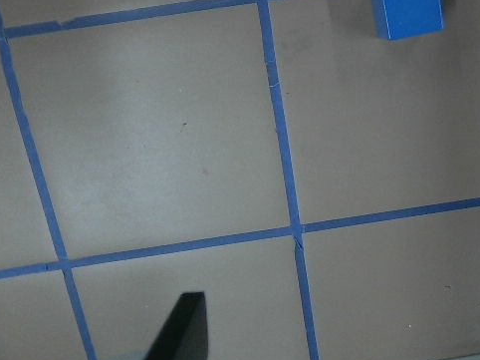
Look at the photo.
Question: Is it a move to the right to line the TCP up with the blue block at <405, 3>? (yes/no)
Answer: yes

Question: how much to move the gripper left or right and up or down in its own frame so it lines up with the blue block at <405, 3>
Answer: right: 6.8 cm and up: 14.5 cm

